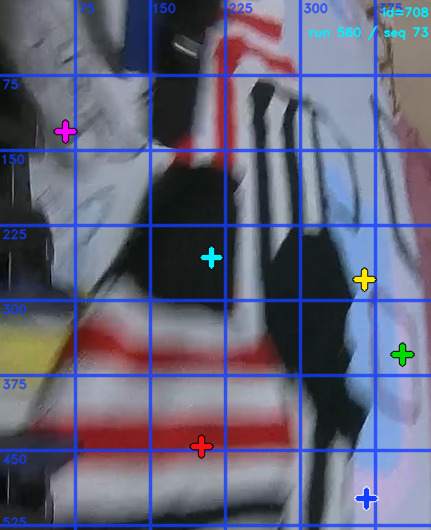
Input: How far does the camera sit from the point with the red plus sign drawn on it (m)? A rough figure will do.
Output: 0.22 m
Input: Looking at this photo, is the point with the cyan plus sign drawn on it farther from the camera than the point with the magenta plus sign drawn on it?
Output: Yes
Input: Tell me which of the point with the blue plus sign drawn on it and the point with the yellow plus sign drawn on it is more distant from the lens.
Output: The point with the yellow plus sign drawn on it
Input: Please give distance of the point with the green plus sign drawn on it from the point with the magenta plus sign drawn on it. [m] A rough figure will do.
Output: 0.38 m
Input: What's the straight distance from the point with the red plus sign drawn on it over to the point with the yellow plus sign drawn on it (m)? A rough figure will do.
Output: 0.27 m
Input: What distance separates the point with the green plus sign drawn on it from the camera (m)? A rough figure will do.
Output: 0.47 m
